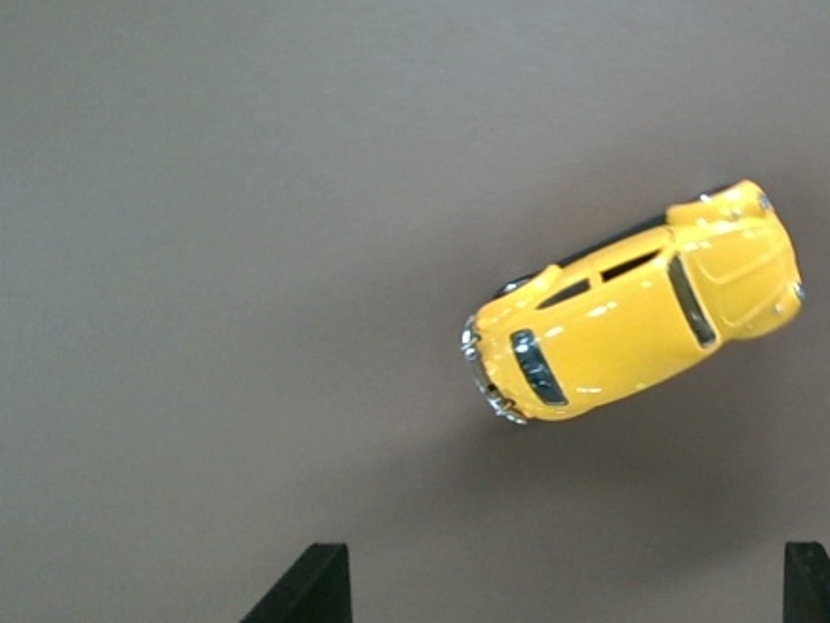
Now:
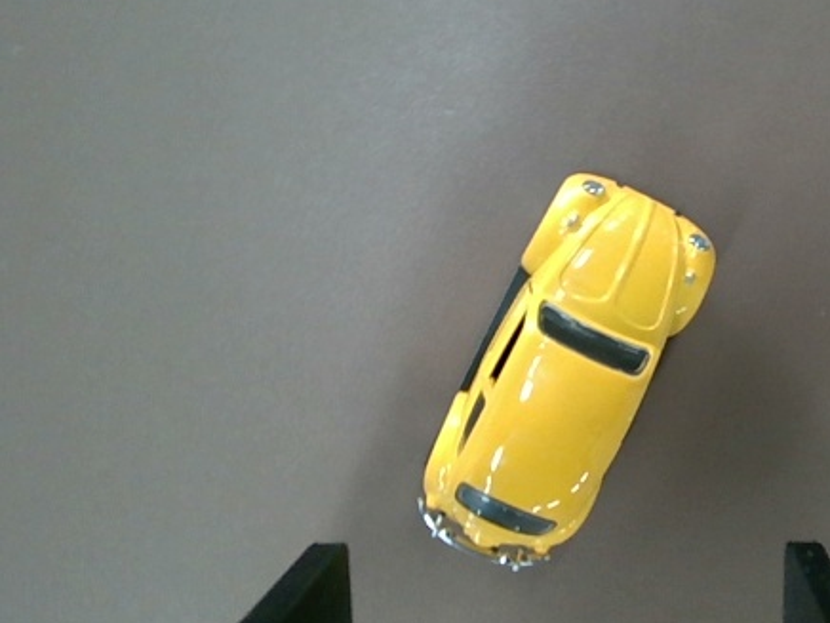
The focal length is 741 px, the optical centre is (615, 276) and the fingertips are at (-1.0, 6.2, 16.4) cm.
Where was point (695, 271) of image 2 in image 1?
[782, 308]
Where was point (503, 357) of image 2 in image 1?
[621, 268]
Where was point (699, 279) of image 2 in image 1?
[780, 315]
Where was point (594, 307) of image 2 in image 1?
[706, 281]
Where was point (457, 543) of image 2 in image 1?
[473, 363]
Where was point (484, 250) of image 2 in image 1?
[643, 184]
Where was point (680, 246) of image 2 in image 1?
[785, 285]
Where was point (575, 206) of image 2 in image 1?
[742, 206]
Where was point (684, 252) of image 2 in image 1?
[784, 291]
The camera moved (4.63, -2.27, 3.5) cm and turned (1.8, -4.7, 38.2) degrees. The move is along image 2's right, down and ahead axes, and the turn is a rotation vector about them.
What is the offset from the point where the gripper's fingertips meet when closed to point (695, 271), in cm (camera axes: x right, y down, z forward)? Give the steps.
In image 1: (782, 308)
Lens distortion: small
Corrected for the turn = (782, 308) rotated by (-1.8, 4.7, -38.2) degrees = (834, 198)
Shift in x = 834 - 695 = 139 px
Pixels from centre = 834 - 615 = 219 px
Depth = (focal length * move right - pixels from centre * move ahead) / shift = (741 * 4.63 - 219 * 3.5) / 139 = (3430.83 - 766.5) / 139 = 2664.33 / 139 = 19.2 cm
Right of the camera = (x - centre x) * depth / focal length = (695 - 615) * 19.2 / 741 = 2.1 cm
Down from the camera = (y - centre y) * depth / focal length = (271 - 276) * 19.2 / 741 = -0.1 cm
From the fingertips = (right, down, depth) - fingertips = (2.1, -0.1, 19.2) - (-1.0, 6.2, 16.4) = (3.1, -6.3, 2.8) cm
Between the fingers? no
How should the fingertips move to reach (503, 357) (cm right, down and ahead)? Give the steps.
In image 1: (621, 268)
Lens distortion: small
Corrected for the turn = (621, 268) rotated by (-1.8, 4.7, -38.2) degrees = (679, 268)
Shift in x = 679 - 503 = 176 px
Pixels from centre = 679 - 615 = 64 px
Depth = (focal length * move right - pixels from centre * move ahead) / shift = (741 * 4.63 - 64 * 3.5) / 176 = (3430.83 - 224) / 176 = 3206.83 / 176 = 18.2 cm
Right of the camera = (x - centre x) * depth / focal length = (503 - 615) * 18.2 / 741 = -2.8 cm
Down from the camera = (y - centre y) * depth / focal length = (357 - 276) * 18.2 / 741 = 2.0 cm
From the fingertips = (right, down, depth) - fingertips = (-2.8, 2.0, 18.2) - (-1.0, 6.2, 16.4) = (-1.8, -4.2, 1.8) cm
Between the fingers? no
